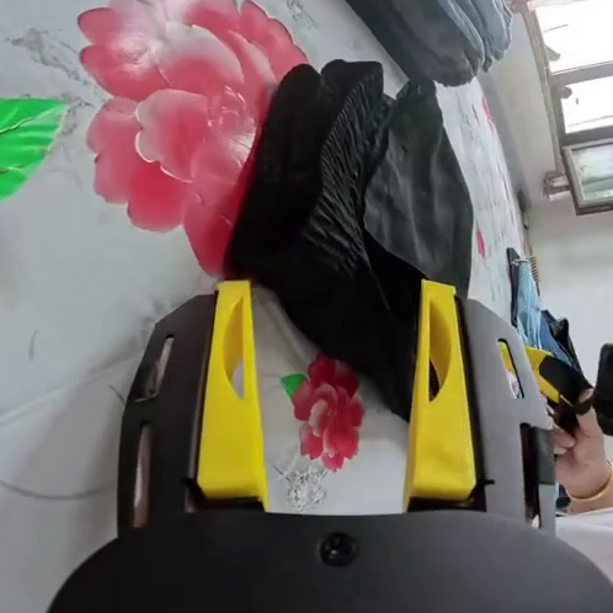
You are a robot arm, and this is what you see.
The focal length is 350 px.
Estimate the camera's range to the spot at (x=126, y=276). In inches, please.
Around 5.3 inches.
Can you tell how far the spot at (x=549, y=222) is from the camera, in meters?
Looks like 2.266 meters.
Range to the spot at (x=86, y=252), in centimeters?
Roughly 12.1 centimeters from the viewpoint.
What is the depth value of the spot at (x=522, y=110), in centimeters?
I'd estimate 160.9 centimeters.
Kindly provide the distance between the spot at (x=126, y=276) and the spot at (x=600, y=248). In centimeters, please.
Roughly 298.2 centimeters in a straight line.
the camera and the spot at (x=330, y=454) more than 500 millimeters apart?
No
